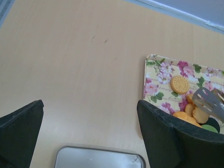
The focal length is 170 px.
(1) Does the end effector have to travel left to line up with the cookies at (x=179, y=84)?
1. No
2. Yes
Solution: 1. No
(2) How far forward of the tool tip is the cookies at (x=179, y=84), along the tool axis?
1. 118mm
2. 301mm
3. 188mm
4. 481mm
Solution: 3. 188mm
